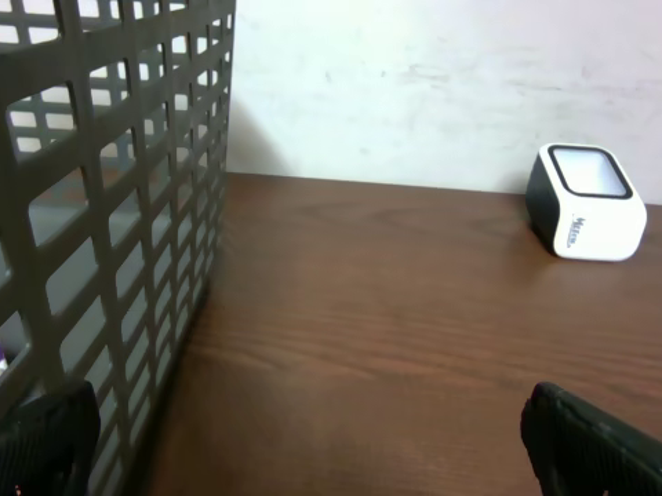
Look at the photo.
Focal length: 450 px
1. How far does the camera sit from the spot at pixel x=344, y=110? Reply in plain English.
The distance from the camera to the spot at pixel x=344, y=110 is 57.6 centimetres.
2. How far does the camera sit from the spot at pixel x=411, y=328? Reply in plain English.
The distance from the camera to the spot at pixel x=411, y=328 is 37.2 centimetres.
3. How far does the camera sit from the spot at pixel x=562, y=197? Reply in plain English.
The distance from the camera to the spot at pixel x=562, y=197 is 46.6 centimetres.
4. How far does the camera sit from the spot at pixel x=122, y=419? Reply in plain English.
The distance from the camera to the spot at pixel x=122, y=419 is 19.3 centimetres.
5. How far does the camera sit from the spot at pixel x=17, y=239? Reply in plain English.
The distance from the camera to the spot at pixel x=17, y=239 is 10.3 centimetres.
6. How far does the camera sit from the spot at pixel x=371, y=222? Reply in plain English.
The distance from the camera to the spot at pixel x=371, y=222 is 52.2 centimetres.
